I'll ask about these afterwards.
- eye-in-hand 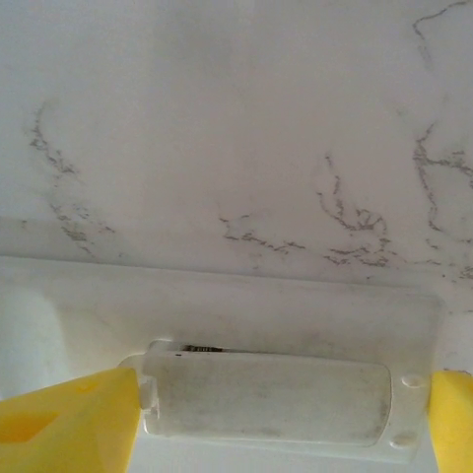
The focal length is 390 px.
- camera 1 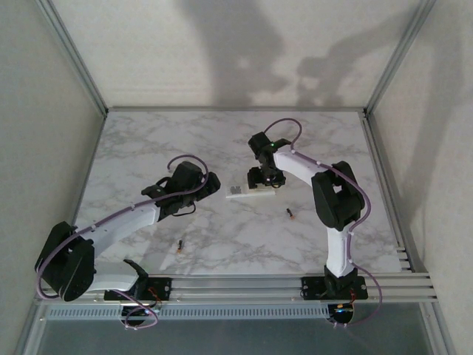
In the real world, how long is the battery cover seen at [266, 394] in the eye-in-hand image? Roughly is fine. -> 6 centimeters
